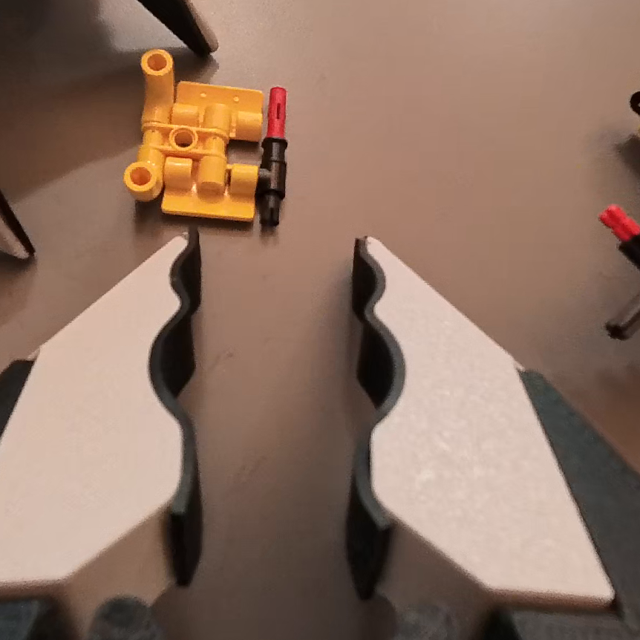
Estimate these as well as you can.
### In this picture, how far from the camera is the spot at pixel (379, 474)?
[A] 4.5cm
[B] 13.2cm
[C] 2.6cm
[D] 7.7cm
D

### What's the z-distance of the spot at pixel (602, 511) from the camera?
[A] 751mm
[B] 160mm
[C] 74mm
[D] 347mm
C

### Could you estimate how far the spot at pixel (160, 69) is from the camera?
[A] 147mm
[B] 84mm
A

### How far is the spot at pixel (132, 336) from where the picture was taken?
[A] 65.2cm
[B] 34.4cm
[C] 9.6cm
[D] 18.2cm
C

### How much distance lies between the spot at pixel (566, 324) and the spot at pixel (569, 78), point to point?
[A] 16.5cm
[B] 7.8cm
B

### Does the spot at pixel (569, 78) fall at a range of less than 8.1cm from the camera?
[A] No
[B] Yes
A

